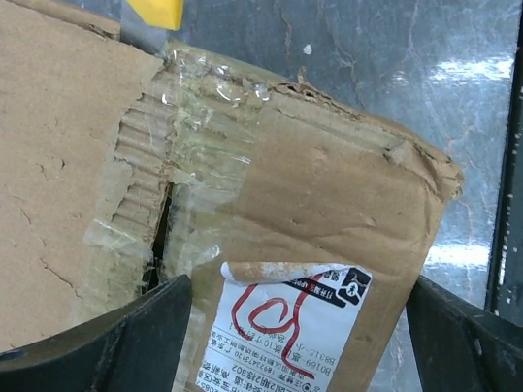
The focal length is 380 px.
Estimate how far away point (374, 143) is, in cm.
11.7
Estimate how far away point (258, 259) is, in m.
0.13
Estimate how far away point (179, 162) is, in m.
0.14
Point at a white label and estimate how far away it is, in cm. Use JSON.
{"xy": [279, 334], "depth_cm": 13.6}
